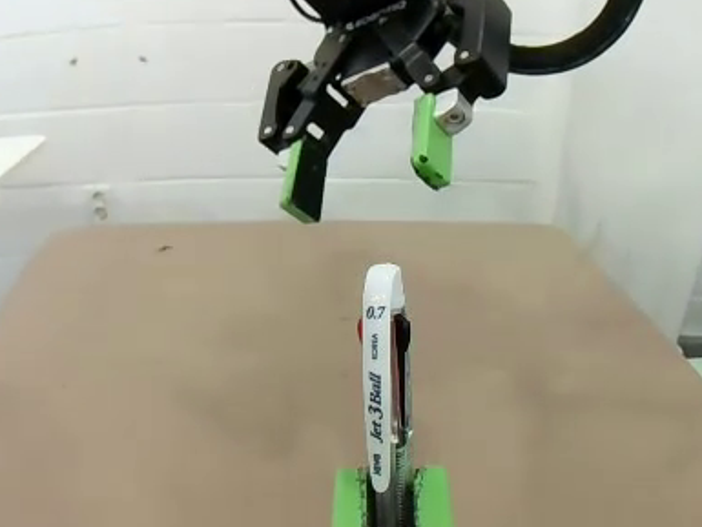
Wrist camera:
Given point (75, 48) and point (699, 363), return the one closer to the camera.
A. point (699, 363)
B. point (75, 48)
A
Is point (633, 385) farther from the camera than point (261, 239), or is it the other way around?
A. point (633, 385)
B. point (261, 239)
B
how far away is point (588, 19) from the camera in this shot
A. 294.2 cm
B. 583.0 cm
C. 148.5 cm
C
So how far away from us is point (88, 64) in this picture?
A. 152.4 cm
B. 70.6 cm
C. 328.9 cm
A
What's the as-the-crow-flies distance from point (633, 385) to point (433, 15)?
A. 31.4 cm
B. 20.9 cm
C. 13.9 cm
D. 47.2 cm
A
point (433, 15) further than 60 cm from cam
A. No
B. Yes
A
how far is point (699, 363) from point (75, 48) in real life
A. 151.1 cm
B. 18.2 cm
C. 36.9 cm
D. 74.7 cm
A
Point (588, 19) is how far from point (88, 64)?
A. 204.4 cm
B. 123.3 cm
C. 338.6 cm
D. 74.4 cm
B
